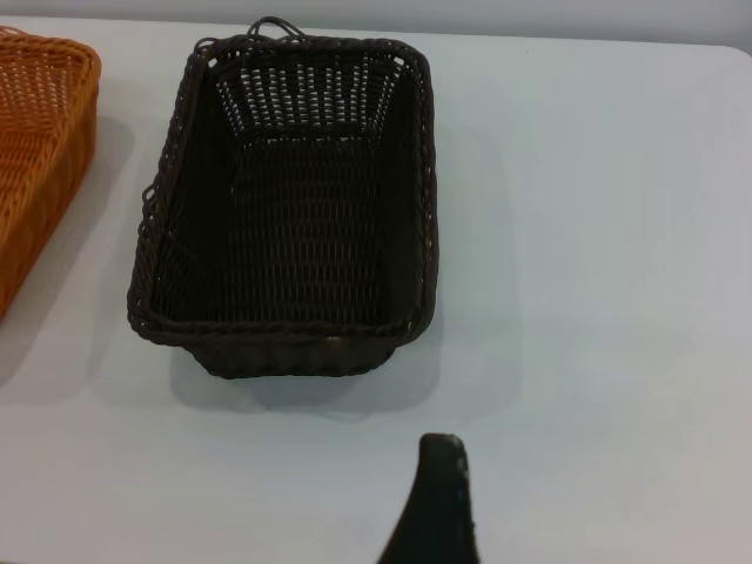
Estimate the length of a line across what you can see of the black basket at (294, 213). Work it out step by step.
Actual size ≈ 19.8 cm
Opposite edges: (153, 182), (437, 227)
Size in pixels = √((437 - 153)² + (227 - 182)²) = 288 px
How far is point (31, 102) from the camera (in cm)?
64.0
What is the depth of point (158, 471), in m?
0.488
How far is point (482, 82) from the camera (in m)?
0.692
